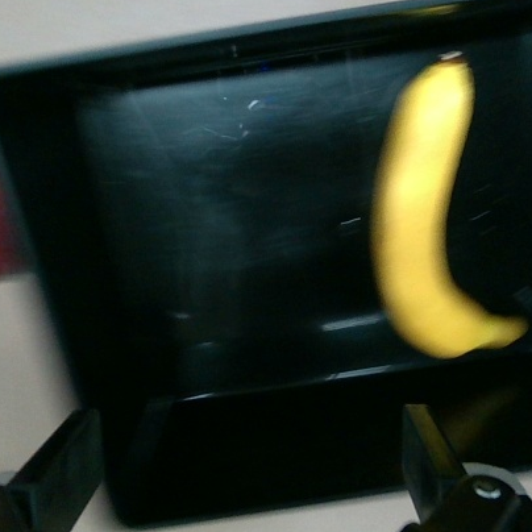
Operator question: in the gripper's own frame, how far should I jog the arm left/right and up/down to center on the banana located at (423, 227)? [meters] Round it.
Shift 0.09 meters to the right and 0.05 meters up.
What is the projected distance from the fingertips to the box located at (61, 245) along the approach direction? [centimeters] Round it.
About 10 centimeters.
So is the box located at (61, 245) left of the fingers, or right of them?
Confirmed: left.
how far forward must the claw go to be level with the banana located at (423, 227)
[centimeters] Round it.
Still 13 centimeters.
